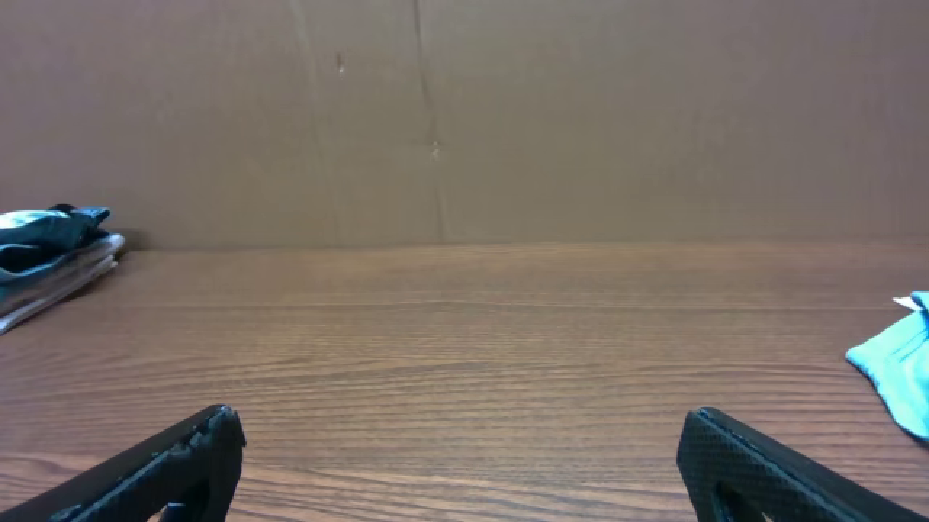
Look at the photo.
| fingertips → the cloth at 891,357 | 42.2 centimetres |
